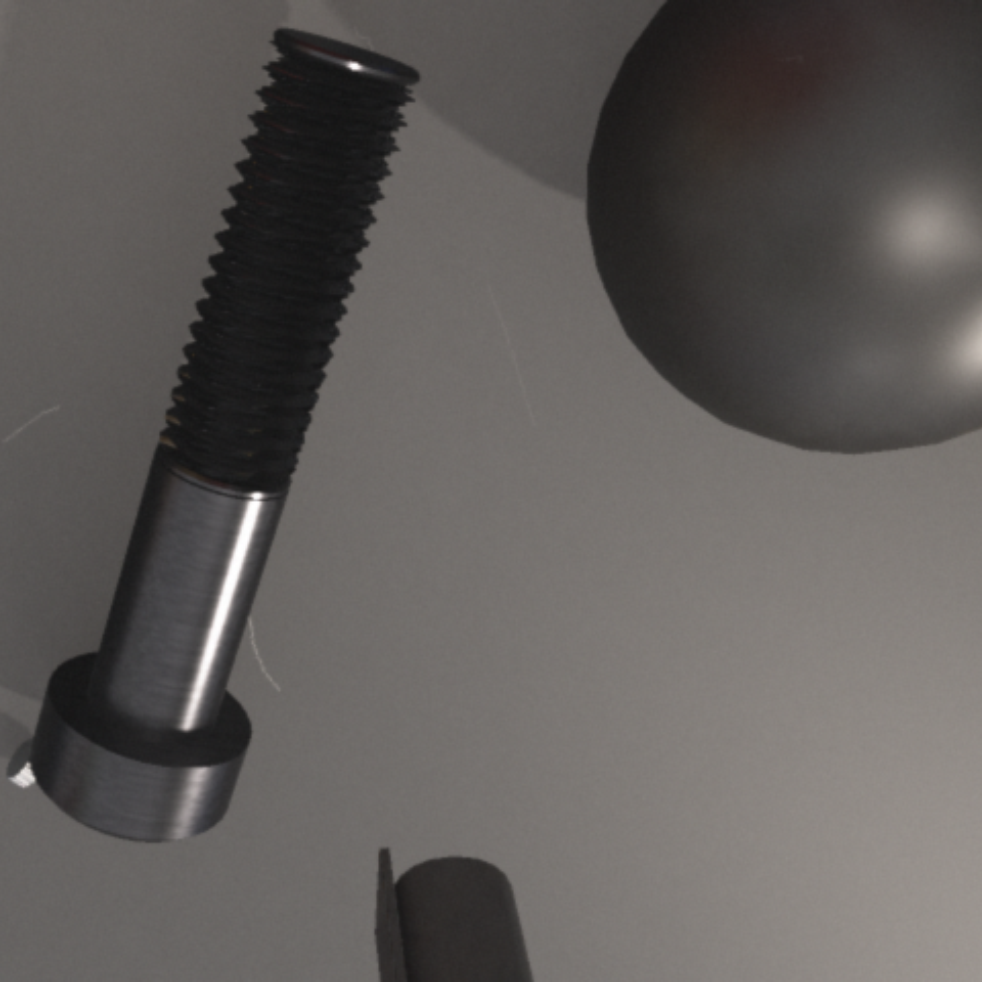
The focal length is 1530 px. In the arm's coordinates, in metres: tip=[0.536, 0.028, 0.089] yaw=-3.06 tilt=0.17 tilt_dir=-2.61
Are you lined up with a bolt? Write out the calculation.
Bolt: at (226, 457)
Where the gripper would land: (55, 422)
Gap right in the picture ≈ 0.021 m
Gap up in the picture ≈ 0.003 m
Picture right, in the arm's axes = (cos(yaw), sin(yaw)) = (cos(-3.06), sin(-3.06)) = (-0.997, -0.082)
Picture up, in the arm's axes = (-sin(yaw), cos(yaw)) = (0.082, -0.997)
Move = gap right * picture right + gap up * picture up = 0.021 * (-0.997, -0.082) + 0.003 * (0.082, -0.997) = (-0.021, -0.005) m
New position = tip + move = (0.536, 0.028) + (-0.021, -0.005) = (0.515, 0.023) m
Distance to move = sqrt((-0.021)^2 + (-0.005)^2) = 0.022 m
Lined up (within 0.02 m)? 0.022 >= 0.02, so no
